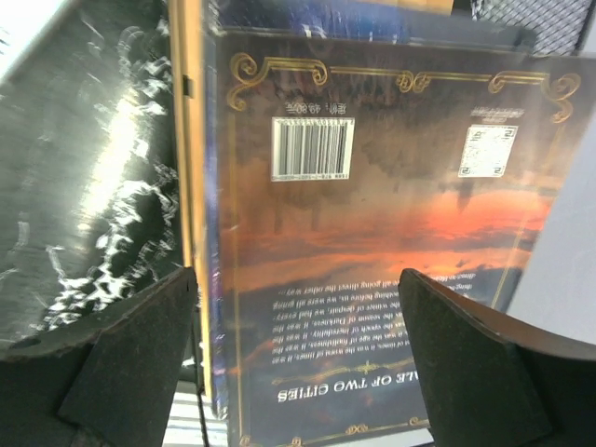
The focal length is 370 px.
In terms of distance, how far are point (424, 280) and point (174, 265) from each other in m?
0.337

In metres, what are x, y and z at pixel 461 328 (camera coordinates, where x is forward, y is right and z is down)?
(0.092, 0.041, 0.026)

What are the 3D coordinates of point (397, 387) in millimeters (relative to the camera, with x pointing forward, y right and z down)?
(201, 53, 89)

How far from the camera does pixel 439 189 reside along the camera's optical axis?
0.504 ft

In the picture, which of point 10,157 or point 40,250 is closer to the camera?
point 10,157

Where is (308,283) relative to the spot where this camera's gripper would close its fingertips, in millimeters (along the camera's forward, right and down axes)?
(11, 5, 5)

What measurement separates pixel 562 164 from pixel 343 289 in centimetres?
11.0

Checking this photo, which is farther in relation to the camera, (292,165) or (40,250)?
(40,250)

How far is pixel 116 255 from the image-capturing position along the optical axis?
1.242 feet

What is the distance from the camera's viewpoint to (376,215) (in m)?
0.153

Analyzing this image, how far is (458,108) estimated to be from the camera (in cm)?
13.9

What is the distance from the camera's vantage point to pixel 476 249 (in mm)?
171

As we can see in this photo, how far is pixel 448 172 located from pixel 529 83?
4.4 cm

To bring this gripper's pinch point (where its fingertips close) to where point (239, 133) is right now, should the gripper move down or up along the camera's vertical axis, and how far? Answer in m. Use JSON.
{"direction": "up", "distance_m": 0.053}

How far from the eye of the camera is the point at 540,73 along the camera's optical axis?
0.137 m

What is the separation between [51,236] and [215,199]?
0.297 m

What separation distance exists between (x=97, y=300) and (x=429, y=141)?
38.5 centimetres

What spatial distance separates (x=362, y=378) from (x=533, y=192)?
12.3 centimetres

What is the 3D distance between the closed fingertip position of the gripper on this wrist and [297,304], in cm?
2.0

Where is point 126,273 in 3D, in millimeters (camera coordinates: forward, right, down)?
(390, -189, 49)

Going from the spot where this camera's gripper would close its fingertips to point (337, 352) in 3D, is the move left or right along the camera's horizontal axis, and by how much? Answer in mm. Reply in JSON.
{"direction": "right", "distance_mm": 19}

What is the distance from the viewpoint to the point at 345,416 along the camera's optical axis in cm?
20.1

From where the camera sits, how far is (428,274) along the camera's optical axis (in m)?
0.172

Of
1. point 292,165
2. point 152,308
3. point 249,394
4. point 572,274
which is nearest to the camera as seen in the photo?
point 152,308

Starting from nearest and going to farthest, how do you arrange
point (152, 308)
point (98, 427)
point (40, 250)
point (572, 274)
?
point (98, 427)
point (152, 308)
point (572, 274)
point (40, 250)

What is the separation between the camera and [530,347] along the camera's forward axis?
6.7cm

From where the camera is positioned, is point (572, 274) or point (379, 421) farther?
point (572, 274)
